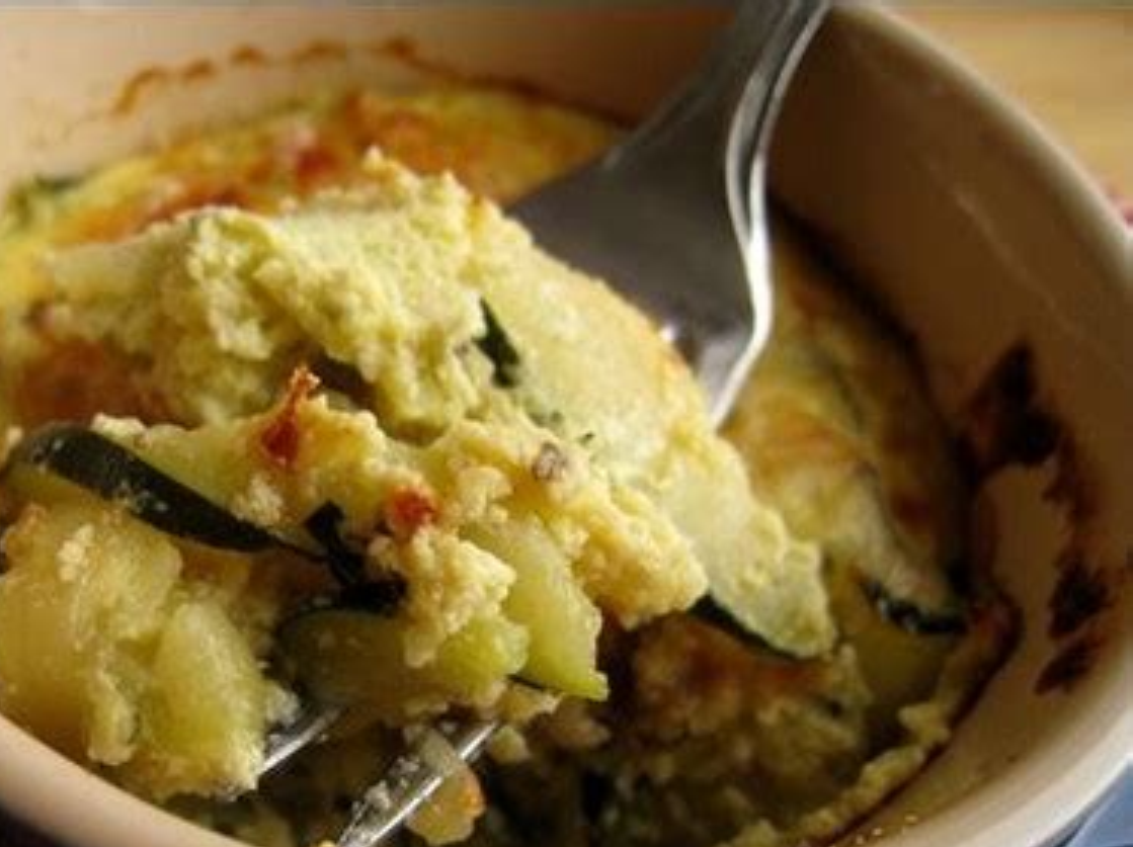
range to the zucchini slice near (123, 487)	23 centimetres
